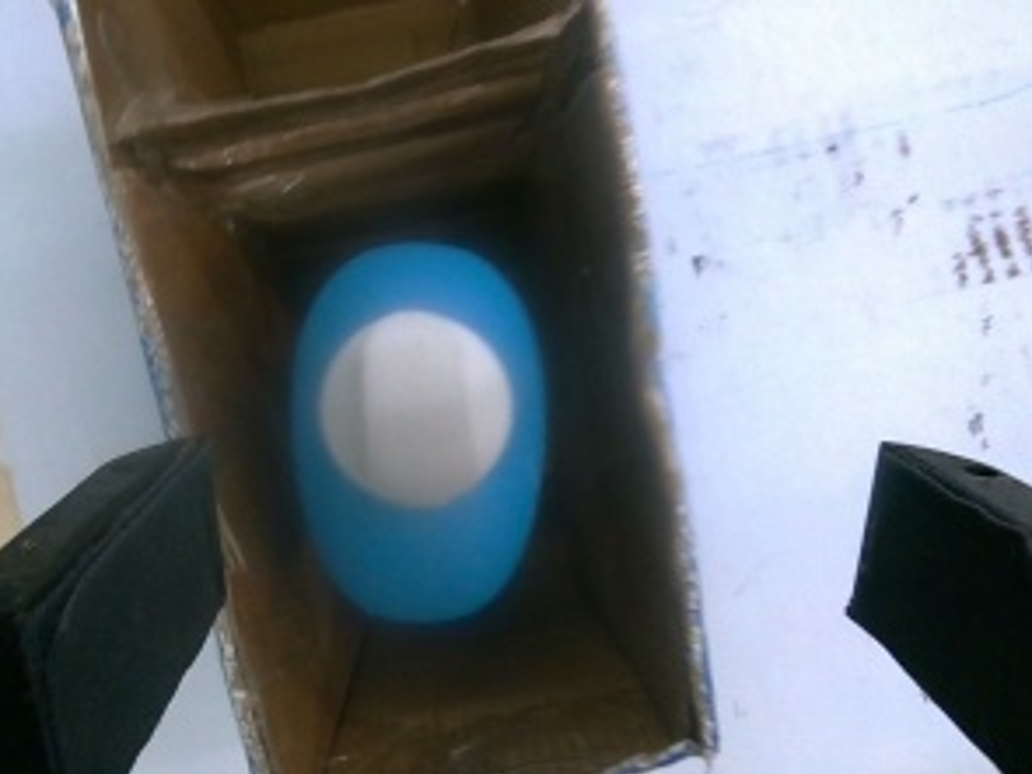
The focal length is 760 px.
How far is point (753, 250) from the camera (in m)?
0.32
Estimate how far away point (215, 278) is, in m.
0.20
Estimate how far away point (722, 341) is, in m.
0.33
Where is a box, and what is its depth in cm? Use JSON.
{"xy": [320, 127], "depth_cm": 18.2}
